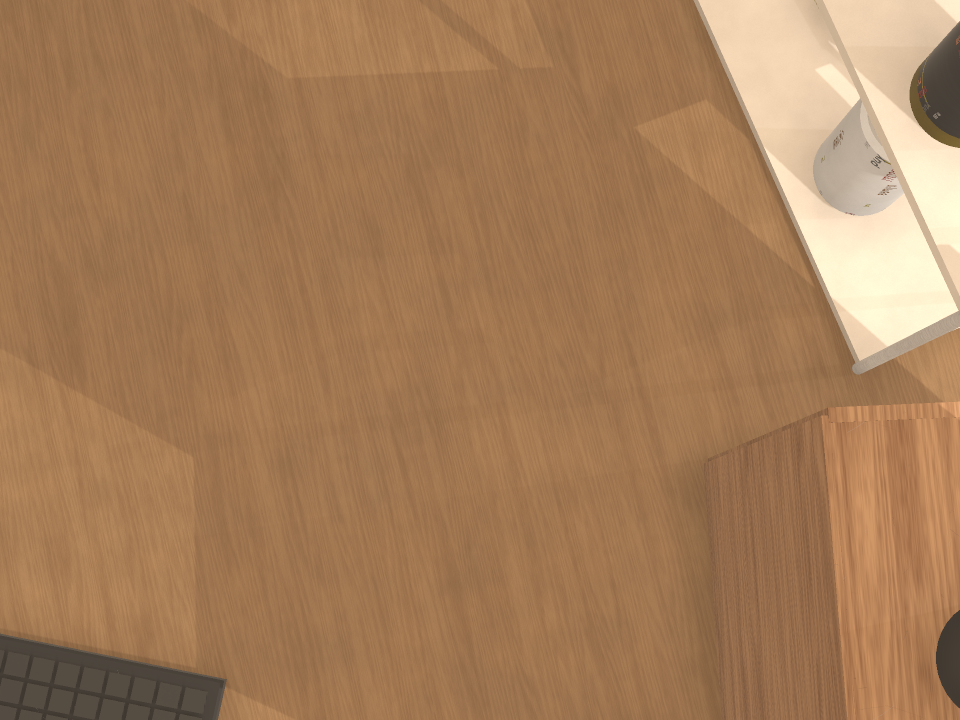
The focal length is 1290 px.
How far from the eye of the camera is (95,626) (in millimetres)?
965

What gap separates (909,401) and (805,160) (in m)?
0.20

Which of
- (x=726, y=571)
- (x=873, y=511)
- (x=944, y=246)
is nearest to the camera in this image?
(x=873, y=511)

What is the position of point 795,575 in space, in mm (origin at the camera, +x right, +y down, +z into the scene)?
(175, 119, 715)

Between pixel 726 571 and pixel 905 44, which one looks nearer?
pixel 905 44

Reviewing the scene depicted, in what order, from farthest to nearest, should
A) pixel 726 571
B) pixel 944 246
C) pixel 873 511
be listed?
pixel 726 571 > pixel 944 246 > pixel 873 511

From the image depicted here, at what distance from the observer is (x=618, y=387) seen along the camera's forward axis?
99.3 centimetres

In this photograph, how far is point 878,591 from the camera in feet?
2.08

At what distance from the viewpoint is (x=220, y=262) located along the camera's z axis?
1007 mm

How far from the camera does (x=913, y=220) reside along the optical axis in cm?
100.2

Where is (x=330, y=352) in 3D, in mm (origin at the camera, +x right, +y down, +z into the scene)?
(-115, -6, 996)

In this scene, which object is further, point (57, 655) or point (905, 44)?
point (57, 655)

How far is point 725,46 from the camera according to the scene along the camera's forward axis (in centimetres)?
102.3

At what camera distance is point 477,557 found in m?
0.97

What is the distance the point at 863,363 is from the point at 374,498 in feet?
1.25

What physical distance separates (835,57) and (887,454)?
0.48 m

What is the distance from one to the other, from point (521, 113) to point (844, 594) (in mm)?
521

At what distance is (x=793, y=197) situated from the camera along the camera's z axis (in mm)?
1005

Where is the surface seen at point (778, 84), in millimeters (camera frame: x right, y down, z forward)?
(235, -217, 1019)

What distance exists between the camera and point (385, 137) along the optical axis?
1.02 meters

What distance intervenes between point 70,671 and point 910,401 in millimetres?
661

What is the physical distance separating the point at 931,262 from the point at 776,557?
352 millimetres
